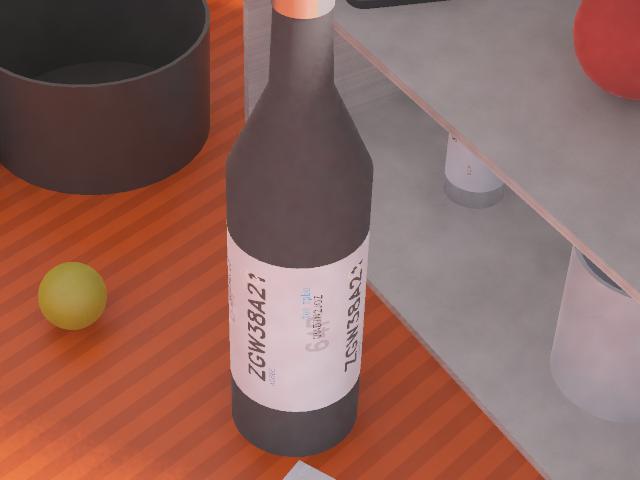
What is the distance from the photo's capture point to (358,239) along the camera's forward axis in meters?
0.697

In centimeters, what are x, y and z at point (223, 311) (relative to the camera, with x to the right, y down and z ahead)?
(-6.3, 4.6, 87.6)

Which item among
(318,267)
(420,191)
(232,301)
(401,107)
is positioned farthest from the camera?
(401,107)

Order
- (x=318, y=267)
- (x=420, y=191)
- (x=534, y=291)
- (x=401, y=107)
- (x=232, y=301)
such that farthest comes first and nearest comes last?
(x=401, y=107) → (x=420, y=191) → (x=534, y=291) → (x=232, y=301) → (x=318, y=267)

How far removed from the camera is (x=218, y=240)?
928mm

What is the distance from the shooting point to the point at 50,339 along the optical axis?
33.61 inches

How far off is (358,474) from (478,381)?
0.333 ft

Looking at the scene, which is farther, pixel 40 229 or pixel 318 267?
pixel 40 229

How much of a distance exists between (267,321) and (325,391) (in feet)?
0.210

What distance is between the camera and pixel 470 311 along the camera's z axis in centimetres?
87.3

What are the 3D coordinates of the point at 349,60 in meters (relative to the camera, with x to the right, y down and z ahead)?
(0.022, -0.132, 0.994)

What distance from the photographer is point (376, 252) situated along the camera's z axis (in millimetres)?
914

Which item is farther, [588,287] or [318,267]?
[588,287]

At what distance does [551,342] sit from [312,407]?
180mm

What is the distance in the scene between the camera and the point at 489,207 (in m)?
0.952

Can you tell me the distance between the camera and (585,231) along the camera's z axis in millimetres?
675

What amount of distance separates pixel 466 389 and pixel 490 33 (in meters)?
0.216

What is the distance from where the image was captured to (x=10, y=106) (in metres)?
0.925

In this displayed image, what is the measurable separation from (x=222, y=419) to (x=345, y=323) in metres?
0.123

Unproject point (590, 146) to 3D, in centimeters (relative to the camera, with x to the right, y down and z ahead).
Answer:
(14.5, -5.0, 72.7)

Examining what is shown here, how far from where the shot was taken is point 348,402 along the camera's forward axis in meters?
0.781

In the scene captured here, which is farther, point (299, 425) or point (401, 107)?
point (401, 107)

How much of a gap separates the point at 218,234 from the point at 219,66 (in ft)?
0.667
